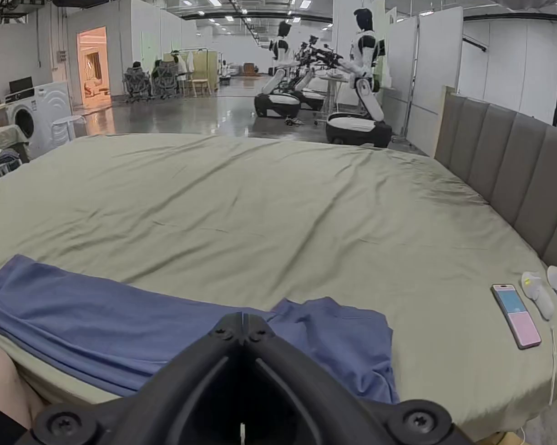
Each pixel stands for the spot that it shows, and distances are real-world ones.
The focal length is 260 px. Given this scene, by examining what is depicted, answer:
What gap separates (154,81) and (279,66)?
13.449ft

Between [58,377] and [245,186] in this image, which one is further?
[245,186]

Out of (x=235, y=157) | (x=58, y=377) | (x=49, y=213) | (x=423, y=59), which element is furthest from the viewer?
(x=423, y=59)

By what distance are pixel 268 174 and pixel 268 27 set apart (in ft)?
27.351

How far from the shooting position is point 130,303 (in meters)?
0.334

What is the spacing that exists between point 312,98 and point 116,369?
17.403 feet

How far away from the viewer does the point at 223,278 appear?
1.359 ft

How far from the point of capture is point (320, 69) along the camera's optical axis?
4508mm

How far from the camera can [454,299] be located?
414 millimetres

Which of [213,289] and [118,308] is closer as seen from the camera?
[118,308]

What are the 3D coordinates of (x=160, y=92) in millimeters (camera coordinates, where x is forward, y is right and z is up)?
(5783, -3051, 3464)

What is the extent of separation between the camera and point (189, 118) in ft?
13.207

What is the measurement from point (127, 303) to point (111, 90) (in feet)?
27.113

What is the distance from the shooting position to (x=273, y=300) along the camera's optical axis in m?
0.390

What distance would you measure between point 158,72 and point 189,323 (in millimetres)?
7004

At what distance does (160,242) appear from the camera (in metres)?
0.467

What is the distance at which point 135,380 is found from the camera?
0.798 ft

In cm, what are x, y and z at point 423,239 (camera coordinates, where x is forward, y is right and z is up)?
(56.9, 35.2, -4.3)

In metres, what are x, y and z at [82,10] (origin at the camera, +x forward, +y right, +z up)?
(4.261, -5.490, 6.263)

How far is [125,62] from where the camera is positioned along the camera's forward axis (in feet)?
17.872

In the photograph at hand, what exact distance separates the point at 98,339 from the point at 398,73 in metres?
4.336

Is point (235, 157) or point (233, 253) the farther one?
point (235, 157)

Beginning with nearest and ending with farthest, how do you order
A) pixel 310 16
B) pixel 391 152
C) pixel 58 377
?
pixel 58 377 → pixel 391 152 → pixel 310 16
